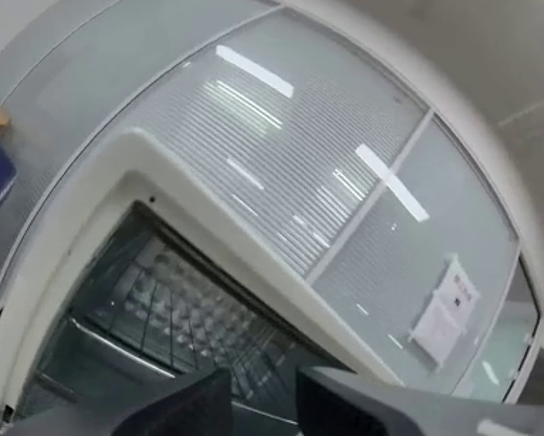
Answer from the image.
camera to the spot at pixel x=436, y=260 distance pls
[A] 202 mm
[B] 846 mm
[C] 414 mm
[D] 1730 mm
B
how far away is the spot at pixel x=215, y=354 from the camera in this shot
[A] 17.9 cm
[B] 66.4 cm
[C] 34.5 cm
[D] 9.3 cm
C
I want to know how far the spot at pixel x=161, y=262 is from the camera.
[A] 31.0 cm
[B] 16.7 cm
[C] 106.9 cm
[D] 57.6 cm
A
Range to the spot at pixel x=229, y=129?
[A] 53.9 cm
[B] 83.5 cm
B
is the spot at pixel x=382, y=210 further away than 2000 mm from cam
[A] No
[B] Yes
A
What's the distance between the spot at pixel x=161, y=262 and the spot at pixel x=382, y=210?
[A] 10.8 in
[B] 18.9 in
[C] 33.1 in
C
